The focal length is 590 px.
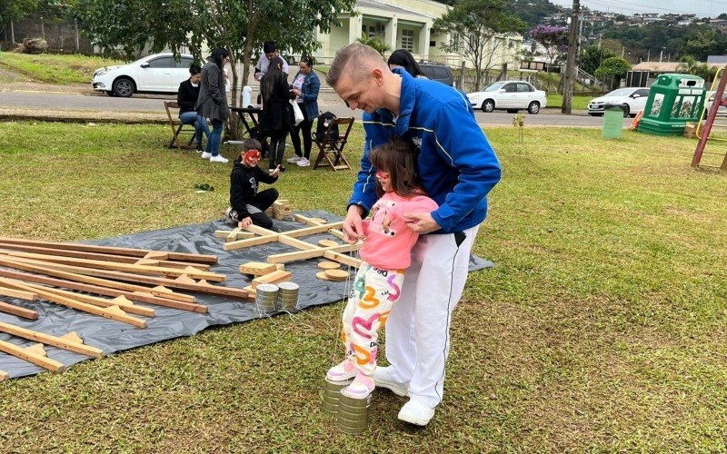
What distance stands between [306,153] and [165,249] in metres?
5.37

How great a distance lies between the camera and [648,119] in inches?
794

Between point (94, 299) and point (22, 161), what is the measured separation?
6264mm

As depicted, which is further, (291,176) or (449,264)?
(291,176)

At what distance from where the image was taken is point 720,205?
8.91 meters

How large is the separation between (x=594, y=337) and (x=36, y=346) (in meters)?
3.71

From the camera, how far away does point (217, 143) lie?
34.0ft

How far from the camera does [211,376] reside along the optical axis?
3.44m

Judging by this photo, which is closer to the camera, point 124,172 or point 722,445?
point 722,445

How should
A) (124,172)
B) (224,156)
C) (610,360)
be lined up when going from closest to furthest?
(610,360) → (124,172) → (224,156)

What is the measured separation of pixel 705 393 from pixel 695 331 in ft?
3.27

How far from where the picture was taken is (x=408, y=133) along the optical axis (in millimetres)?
2773

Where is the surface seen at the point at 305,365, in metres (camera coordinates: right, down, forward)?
(-0.35, 0.85, 3.64)

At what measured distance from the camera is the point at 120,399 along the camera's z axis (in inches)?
124

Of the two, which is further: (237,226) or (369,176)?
(237,226)

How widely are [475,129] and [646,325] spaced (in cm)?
278

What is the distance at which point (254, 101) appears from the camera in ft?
71.5

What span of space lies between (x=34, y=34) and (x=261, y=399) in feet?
129

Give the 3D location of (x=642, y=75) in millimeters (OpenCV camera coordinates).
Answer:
(23888, -12977, 50781)

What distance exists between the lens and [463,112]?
2635 millimetres

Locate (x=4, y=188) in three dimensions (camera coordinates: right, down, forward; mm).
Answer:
(-4557, -490, 7508)

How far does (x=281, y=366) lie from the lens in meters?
3.61

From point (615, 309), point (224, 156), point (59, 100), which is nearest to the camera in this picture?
point (615, 309)
